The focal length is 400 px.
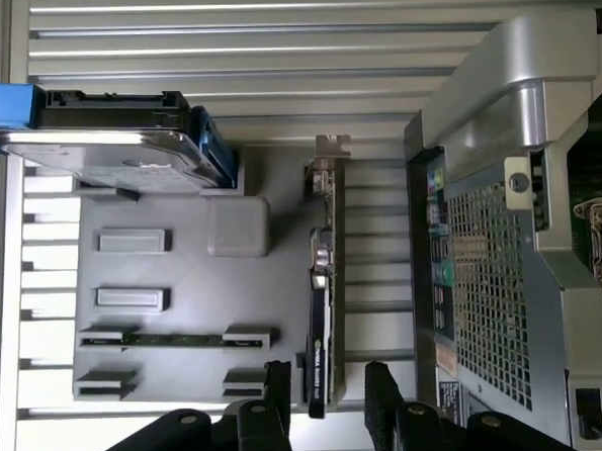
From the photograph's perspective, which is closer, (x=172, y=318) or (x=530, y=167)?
(x=530, y=167)

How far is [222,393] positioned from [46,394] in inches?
5.80

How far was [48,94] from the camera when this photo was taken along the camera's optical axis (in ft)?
0.588

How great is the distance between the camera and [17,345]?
32.3cm

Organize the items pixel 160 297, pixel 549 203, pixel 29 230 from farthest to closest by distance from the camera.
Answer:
pixel 29 230 → pixel 160 297 → pixel 549 203

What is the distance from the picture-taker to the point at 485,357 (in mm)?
233

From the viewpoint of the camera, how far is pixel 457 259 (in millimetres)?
267

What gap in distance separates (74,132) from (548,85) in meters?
0.211

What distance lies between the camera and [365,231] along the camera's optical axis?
0.335 metres

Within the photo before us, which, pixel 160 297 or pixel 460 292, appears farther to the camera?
pixel 160 297

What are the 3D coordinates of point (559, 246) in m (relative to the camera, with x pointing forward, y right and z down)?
(0.178, 0.115, 0.009)

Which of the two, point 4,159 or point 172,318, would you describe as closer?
point 172,318

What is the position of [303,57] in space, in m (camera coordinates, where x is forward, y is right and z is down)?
(0.346, 0.002, -0.147)

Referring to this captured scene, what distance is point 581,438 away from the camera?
15.7cm

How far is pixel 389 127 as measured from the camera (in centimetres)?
34.2

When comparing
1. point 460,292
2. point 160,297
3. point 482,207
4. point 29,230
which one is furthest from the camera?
point 29,230

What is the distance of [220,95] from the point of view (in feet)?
1.126

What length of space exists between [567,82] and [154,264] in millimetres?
293

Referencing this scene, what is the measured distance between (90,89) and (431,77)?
29.7 centimetres

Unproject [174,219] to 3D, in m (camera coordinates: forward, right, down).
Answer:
(0.325, -0.104, -0.005)

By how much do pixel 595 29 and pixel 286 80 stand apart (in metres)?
0.227

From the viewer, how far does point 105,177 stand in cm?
26.0

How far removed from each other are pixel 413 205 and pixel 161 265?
20.9 cm
